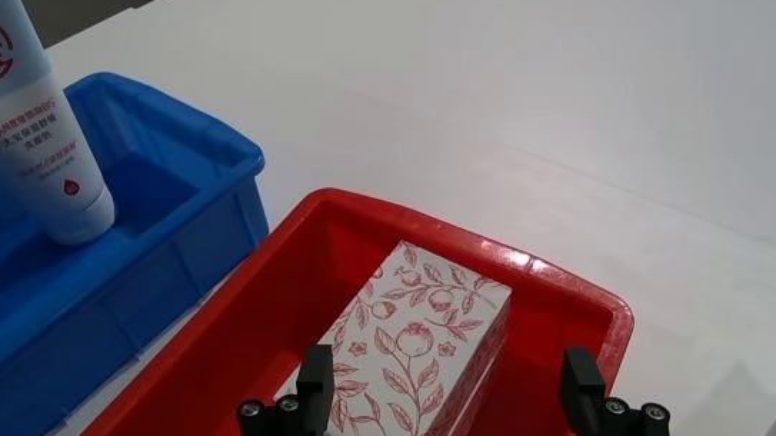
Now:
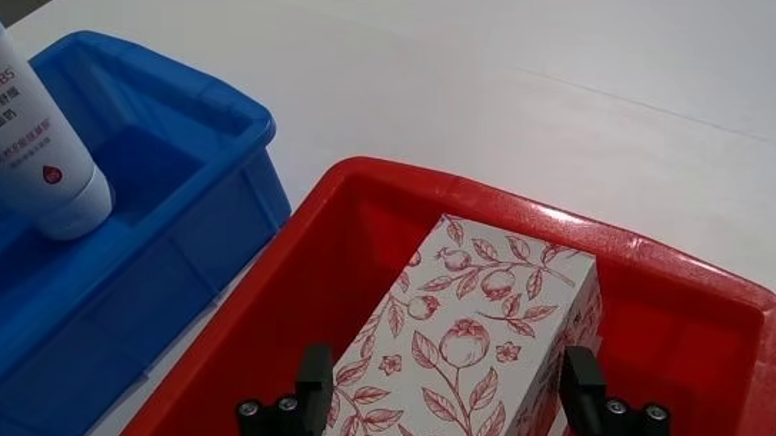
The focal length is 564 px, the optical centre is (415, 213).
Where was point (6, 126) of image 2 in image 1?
[42, 144]
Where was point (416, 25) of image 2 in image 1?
[384, 88]
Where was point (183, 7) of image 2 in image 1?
[183, 57]
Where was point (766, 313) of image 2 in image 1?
[614, 312]
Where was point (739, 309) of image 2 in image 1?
[597, 309]
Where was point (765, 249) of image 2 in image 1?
[646, 283]
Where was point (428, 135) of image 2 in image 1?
[387, 178]
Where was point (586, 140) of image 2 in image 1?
[515, 191]
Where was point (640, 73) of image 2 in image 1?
[563, 141]
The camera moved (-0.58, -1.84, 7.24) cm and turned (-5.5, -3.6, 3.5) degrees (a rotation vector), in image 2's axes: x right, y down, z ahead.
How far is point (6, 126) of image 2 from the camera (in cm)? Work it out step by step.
In image 1: (42, 144)
Lens distortion: small
Without the rotation = (42, 144) rotated by (5.5, 3.6, -3.5) degrees = (81, 113)
Disparity in x = 81 - 6 = 75 px
Pixels from centre = 81 - 415 = -334 px
Depth = (focal length * move right - pixels from centre * move ahead) / disparity = (564 * (-0.58) - (-334) * 7.24) / 75 = (-327.12 - (-2418.16)) / 75 = 2091.04 / 75 = 27.9 cm
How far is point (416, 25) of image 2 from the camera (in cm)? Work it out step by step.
In image 1: (384, 88)
Lens distortion: small
Without the rotation = (384, 88) rotated by (5.5, 3.6, -3.5) degrees = (410, 31)
Disparity in x = 410 - 416 = -6 px, too small to triangulate
Estimated depth: about 43.9 cm
